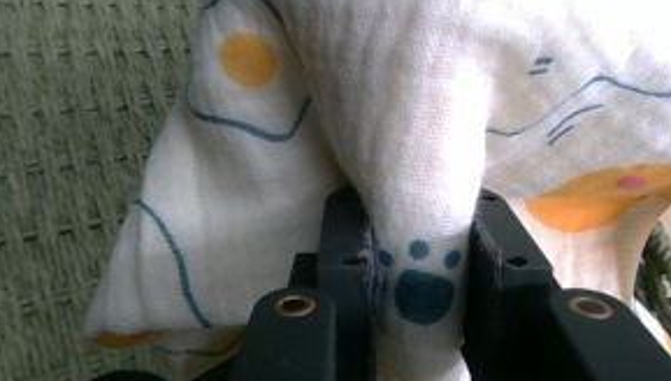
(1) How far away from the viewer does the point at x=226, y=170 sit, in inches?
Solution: Around 4 in.
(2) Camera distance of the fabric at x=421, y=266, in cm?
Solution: Around 9 cm.
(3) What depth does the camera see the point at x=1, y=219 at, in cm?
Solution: Around 18 cm.
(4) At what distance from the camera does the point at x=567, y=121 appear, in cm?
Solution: Around 9 cm.
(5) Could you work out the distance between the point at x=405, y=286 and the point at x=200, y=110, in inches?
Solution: Around 2 in.
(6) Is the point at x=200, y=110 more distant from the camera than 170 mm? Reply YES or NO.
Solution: NO.
